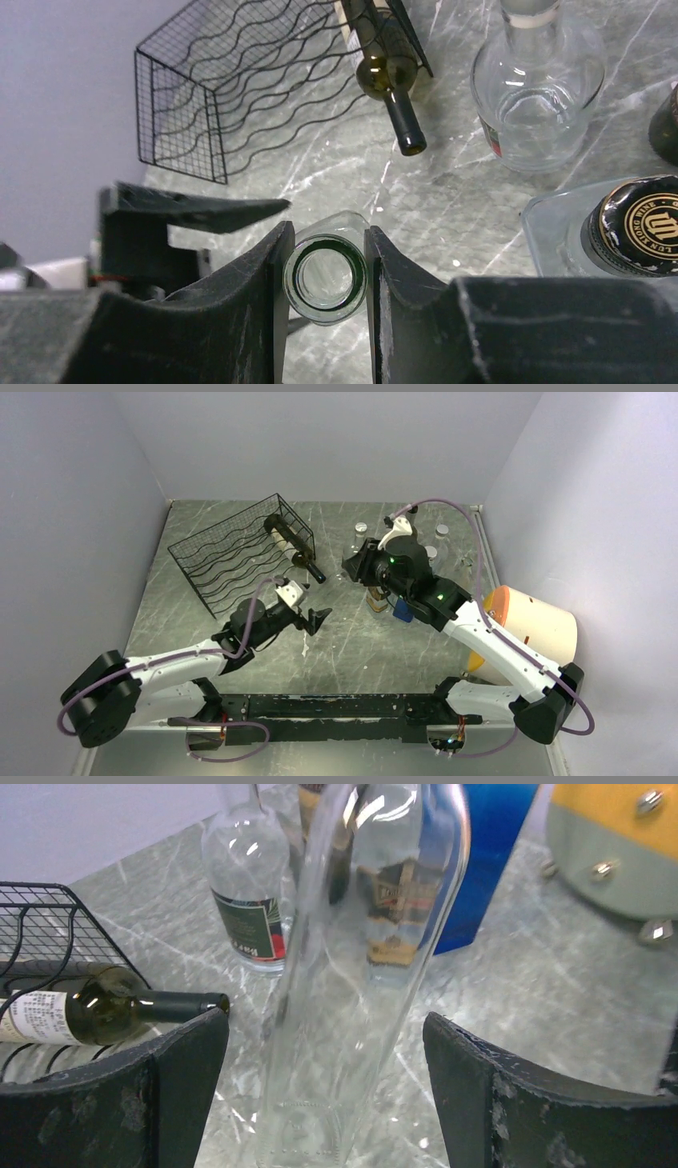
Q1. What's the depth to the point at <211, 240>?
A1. 56.7cm

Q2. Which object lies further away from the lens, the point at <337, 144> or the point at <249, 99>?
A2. the point at <249, 99>

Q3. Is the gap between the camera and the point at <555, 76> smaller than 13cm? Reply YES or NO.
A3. NO

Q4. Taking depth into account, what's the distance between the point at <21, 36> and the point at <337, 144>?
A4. 50.4cm

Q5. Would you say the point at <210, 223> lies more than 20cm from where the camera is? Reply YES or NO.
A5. YES

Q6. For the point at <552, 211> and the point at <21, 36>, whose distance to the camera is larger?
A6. the point at <21, 36>

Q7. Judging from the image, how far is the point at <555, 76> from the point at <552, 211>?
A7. 10.8cm

